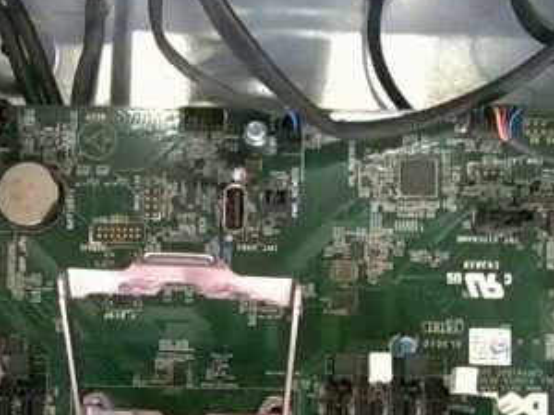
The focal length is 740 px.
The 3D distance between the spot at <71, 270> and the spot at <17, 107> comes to 5.6 centimeters.
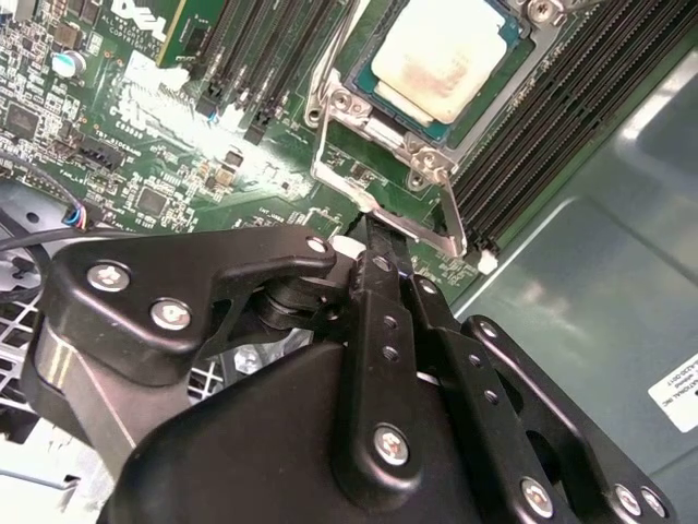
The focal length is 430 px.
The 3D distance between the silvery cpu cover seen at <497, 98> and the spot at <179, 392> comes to 17.2 centimeters.
